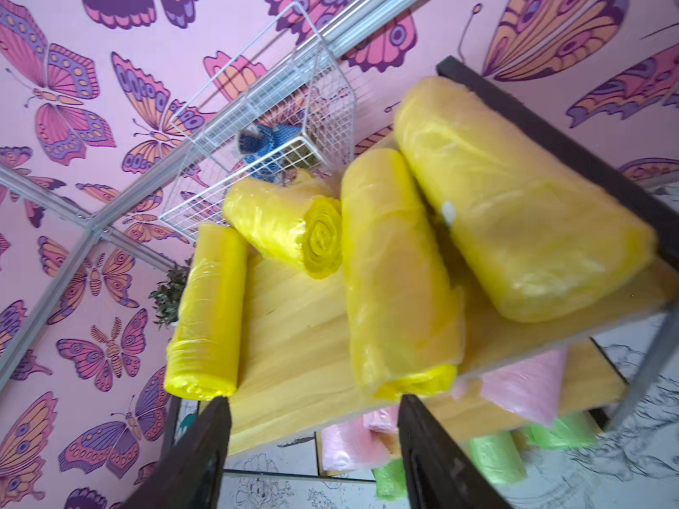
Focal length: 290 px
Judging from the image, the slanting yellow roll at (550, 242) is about 0.131 m long.
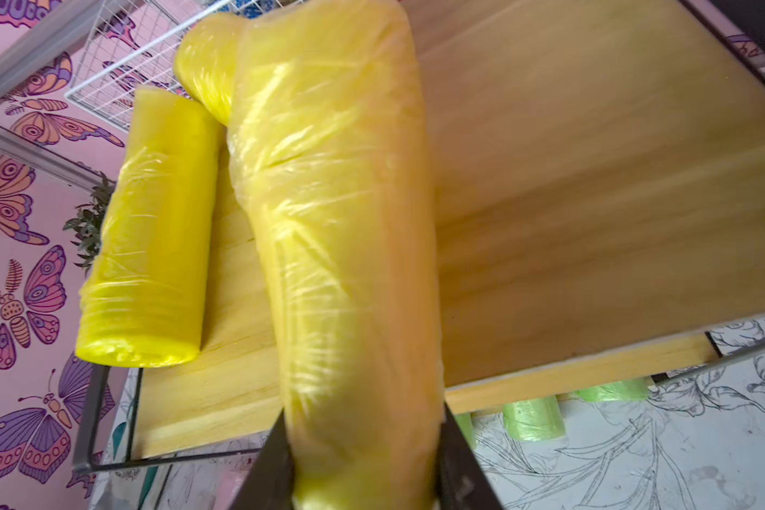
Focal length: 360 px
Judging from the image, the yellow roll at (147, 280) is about 0.138 m long.
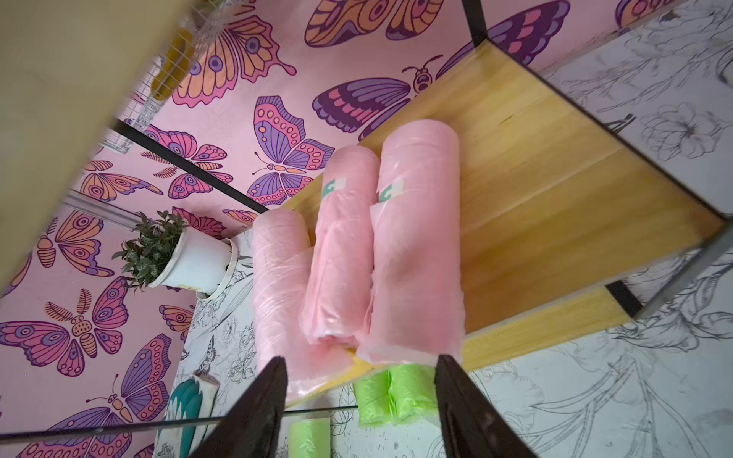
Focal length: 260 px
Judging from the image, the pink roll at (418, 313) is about 0.139 m long.
